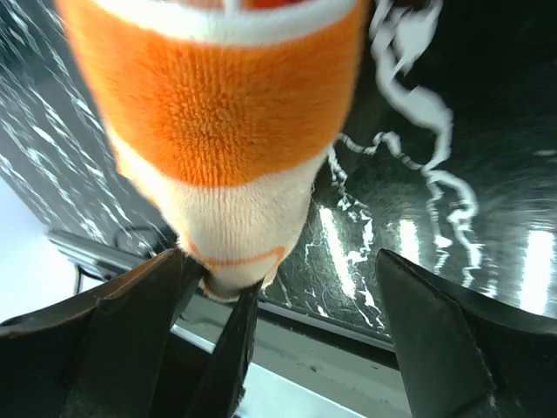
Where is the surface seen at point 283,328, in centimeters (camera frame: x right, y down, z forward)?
(0.1, 11.6, 33.9)

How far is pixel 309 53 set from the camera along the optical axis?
0.264ft

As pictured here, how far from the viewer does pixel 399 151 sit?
15.1 centimetres

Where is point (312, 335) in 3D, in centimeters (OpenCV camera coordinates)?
(2.8, 11.5, 31.9)

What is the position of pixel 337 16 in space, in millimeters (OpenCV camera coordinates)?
(13, -45, 78)

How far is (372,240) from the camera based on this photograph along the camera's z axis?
0.196 metres

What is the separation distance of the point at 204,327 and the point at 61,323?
1.405 feet

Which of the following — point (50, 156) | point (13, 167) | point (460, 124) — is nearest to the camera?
point (460, 124)

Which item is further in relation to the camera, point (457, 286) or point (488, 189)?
point (488, 189)

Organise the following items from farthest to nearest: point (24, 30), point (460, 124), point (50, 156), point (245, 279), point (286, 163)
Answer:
point (50, 156) > point (24, 30) > point (245, 279) > point (460, 124) > point (286, 163)

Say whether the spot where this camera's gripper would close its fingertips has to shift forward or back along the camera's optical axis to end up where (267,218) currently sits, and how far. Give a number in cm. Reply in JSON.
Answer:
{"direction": "back", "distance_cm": 2.3}

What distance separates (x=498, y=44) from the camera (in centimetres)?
10.9

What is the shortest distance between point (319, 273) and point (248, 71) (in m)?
0.185

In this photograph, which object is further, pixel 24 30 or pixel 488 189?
pixel 24 30

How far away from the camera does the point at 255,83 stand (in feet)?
0.272

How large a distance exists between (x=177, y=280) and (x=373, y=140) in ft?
0.349

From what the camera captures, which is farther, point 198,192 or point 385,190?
point 385,190

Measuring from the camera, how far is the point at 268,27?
73 millimetres

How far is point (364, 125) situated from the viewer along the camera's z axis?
153 millimetres

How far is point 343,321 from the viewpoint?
272 mm

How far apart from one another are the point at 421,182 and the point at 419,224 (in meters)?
0.025

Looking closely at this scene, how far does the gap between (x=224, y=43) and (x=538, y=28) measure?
0.095 m

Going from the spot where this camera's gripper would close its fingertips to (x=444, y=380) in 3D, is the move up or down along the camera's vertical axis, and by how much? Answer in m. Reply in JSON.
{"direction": "down", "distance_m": 0.025}

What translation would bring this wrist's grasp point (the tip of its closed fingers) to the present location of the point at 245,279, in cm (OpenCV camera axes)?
(-1.6, 1.4, 1.9)

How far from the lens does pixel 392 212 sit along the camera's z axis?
0.175 meters

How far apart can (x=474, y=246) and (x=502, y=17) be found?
0.098 meters

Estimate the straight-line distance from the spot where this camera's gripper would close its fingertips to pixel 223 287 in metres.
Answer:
0.049
